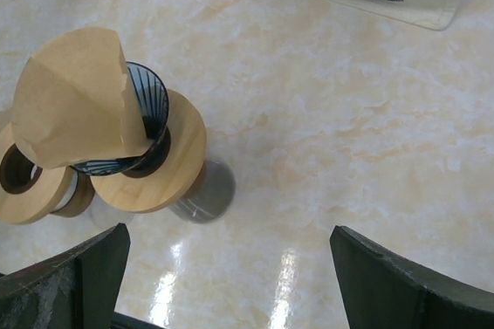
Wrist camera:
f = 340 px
The brown paper coffee filter at (76, 110) lies roughly 5.5 inches from the fingertips.
